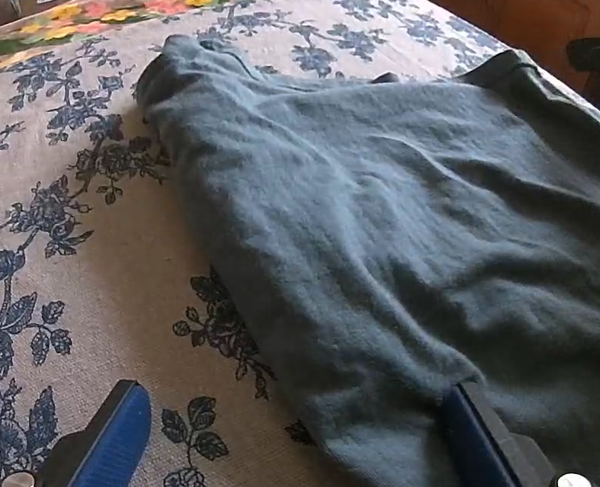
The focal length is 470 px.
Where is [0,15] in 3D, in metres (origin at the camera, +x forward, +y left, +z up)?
(1.342, 1.094, 0.865)

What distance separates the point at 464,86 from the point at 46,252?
202 mm

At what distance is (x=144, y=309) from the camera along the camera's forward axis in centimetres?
13.9

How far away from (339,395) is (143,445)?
49mm

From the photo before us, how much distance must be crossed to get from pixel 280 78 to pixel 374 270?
0.127 meters

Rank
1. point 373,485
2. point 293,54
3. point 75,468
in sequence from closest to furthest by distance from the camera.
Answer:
point 75,468, point 373,485, point 293,54

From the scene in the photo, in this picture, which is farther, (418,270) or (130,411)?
(418,270)

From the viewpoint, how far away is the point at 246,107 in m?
0.169

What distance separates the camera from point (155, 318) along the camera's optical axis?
0.137m

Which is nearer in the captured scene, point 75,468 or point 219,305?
point 75,468

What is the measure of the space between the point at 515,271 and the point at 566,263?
0.072 ft

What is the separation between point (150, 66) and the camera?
0.630 ft

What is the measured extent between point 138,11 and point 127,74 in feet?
2.841

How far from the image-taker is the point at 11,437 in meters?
0.106

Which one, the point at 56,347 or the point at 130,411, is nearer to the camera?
the point at 130,411

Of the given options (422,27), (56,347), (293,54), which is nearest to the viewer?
(56,347)

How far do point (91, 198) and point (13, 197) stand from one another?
0.124ft

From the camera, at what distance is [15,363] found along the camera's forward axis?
12.2cm

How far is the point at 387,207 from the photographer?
0.149 metres

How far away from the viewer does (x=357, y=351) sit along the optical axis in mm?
111

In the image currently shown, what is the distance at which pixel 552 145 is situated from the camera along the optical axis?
191 millimetres

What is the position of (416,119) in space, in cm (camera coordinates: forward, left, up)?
(19.3, -4.9, 5.3)

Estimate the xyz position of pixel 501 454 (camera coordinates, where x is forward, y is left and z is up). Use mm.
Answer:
(77, -38, -39)
